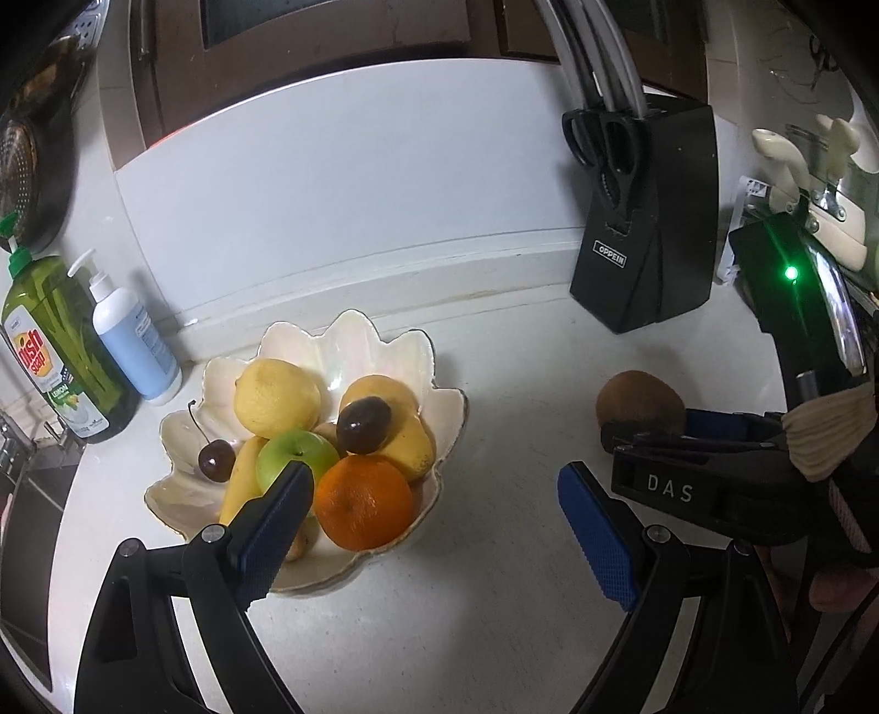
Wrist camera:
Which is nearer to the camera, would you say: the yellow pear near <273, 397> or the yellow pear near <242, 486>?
The yellow pear near <242, 486>.
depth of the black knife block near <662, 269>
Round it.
24 cm.
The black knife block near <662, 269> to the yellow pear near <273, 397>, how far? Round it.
32 cm.
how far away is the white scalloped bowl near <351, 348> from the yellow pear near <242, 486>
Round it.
12 cm.
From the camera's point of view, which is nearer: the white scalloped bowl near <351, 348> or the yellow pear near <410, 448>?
The yellow pear.
